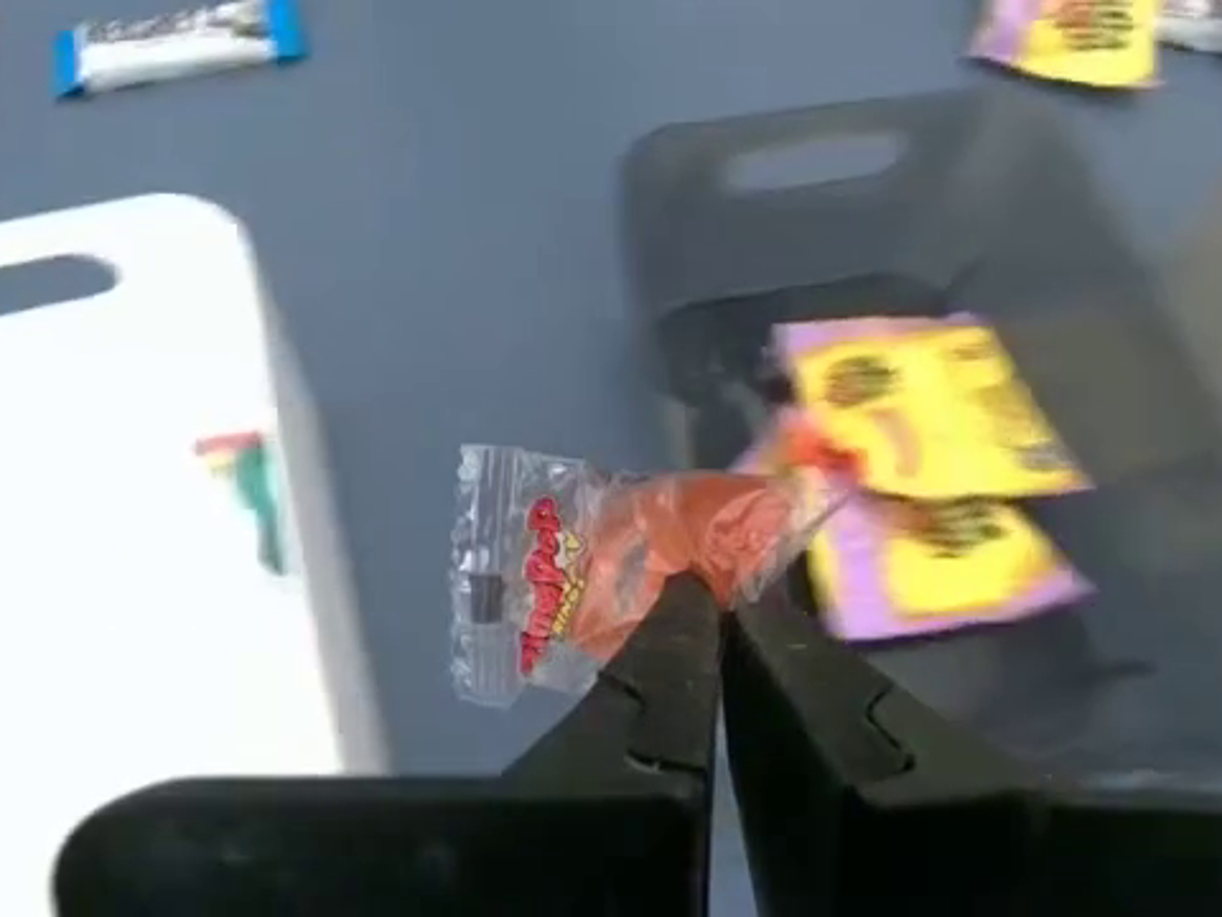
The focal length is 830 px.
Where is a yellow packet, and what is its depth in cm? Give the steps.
Location: (1065, 39)
Edges: (973, 44), (1154, 44)
Size in pixels = 1154 − 973 = 181 px
Real size ≈ 7.7 cm
Distance from the camera = focal length × real size / size in pixels = 830 × 7.7 / 181 = 35.3 cm
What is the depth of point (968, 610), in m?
0.245
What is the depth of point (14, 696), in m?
0.235
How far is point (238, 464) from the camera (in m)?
0.265
